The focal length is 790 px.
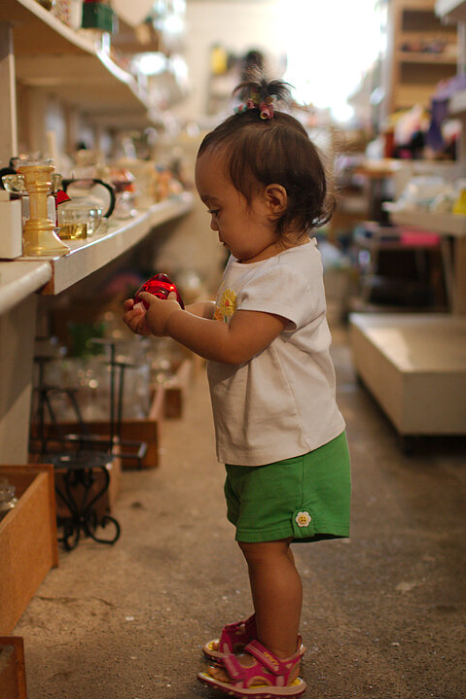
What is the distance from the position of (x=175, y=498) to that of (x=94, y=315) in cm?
161

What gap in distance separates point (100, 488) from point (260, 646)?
865 mm

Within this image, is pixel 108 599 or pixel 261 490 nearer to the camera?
pixel 261 490

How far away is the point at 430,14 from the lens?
6759 millimetres

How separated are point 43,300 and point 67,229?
1297mm

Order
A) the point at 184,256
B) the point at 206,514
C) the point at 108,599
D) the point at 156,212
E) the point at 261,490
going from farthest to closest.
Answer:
the point at 184,256
the point at 156,212
the point at 206,514
the point at 108,599
the point at 261,490

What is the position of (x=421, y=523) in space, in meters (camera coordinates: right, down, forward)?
(0.53, 0.49, 2.21)

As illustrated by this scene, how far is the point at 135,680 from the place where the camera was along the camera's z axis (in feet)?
4.71

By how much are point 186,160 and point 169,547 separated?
3716 mm

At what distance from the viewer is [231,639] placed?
150cm

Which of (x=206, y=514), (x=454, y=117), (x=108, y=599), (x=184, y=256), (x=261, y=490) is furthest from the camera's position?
(x=184, y=256)

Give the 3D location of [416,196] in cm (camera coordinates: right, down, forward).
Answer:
(85, -71, 364)

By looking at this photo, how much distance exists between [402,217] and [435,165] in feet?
3.97

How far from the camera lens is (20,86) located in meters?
3.07

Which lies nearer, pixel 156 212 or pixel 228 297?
pixel 228 297

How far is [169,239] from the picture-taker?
17.1 feet

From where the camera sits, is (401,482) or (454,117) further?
(454,117)

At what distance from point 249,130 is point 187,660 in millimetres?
987

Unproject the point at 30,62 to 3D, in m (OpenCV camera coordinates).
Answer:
(-0.65, -0.92, 2.53)

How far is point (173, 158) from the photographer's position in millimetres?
4877

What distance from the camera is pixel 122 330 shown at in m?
3.63

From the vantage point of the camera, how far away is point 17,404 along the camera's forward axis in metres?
2.01

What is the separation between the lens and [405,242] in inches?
219
